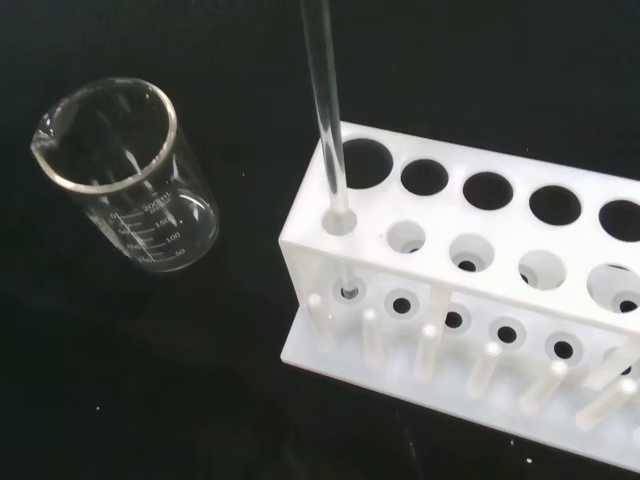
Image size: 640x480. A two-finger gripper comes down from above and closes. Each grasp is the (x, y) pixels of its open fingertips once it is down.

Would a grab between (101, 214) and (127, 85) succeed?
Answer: No

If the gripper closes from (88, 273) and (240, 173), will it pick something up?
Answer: No

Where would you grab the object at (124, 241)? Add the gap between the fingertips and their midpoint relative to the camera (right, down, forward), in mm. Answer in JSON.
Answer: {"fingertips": [[46, 208], [201, 121]], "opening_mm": 90, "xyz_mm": [-103, -40, 320]}

